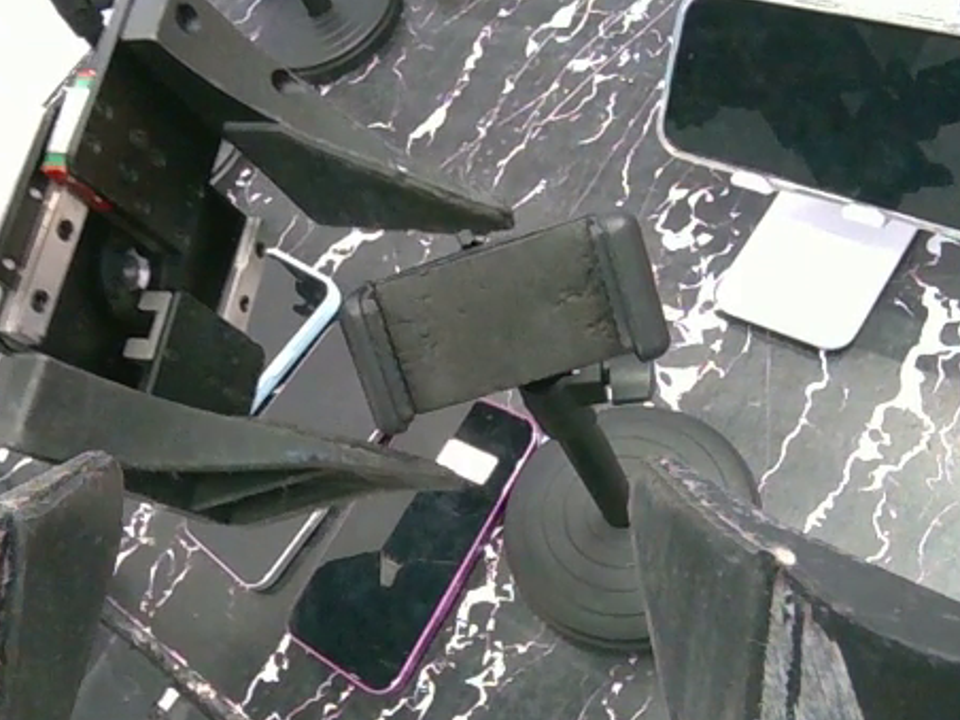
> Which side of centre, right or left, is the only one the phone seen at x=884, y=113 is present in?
right
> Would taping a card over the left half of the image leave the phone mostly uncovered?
yes
